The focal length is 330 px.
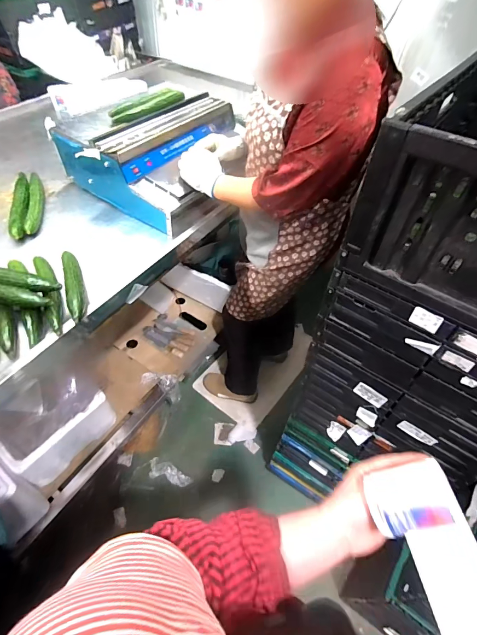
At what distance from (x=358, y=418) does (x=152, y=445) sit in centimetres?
93.2

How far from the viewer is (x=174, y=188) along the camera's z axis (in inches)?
35.15

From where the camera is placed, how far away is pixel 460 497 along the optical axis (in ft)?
2.282

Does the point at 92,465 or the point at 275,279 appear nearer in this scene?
the point at 275,279

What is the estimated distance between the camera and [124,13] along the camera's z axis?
1.908 meters

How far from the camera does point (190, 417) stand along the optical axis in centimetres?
143.1

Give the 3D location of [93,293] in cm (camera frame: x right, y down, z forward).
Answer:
(-34.5, -5.6, 79.3)

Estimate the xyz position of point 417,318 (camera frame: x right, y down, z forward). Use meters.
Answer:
(0.276, 0.003, 0.511)

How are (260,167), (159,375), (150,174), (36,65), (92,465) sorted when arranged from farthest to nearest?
(36,65) → (159,375) → (92,465) → (150,174) → (260,167)

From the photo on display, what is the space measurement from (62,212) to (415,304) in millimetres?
957

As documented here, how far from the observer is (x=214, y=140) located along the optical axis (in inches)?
36.59

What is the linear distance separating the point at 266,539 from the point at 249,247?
2.740 ft

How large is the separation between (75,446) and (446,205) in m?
1.164

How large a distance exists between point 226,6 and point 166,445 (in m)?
2.010

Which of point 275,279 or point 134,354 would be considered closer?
point 275,279

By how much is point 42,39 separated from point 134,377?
1.668 metres

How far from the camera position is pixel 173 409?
1.448 metres

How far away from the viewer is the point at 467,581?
0.312 m

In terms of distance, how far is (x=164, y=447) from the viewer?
4.482ft

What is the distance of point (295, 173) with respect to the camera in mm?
685

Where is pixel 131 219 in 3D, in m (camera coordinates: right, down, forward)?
(-0.309, -0.281, 0.963)

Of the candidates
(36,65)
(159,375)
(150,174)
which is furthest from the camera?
(36,65)

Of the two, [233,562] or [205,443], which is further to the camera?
[205,443]
